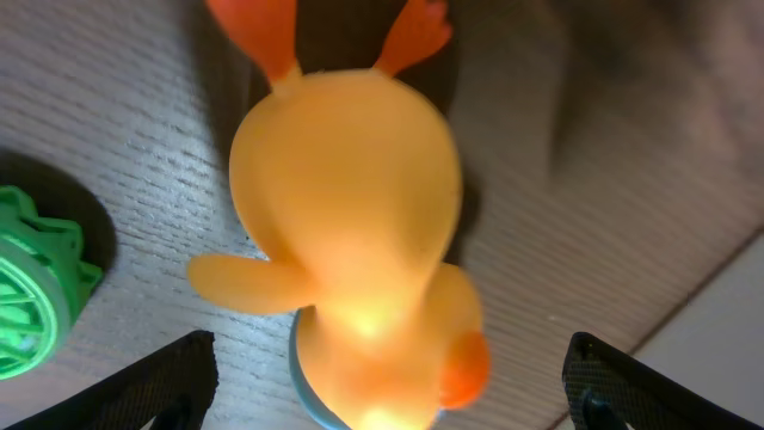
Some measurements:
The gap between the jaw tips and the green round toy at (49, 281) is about 85 mm.
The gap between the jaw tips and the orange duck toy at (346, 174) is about 46 mm.
